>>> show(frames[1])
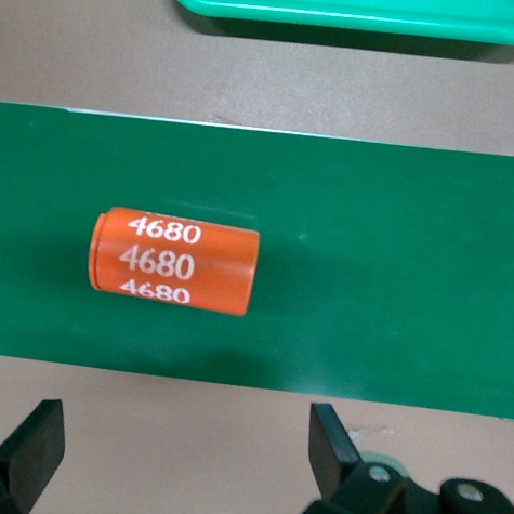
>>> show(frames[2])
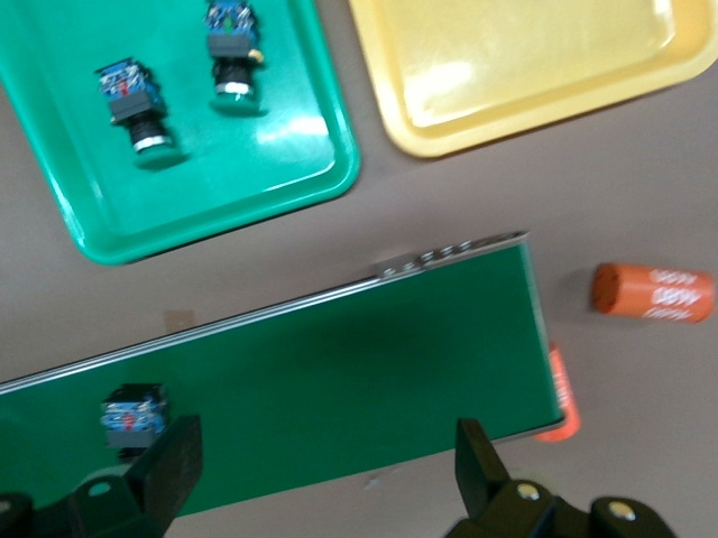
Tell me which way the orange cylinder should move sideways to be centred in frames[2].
left
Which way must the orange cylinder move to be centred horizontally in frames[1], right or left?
right
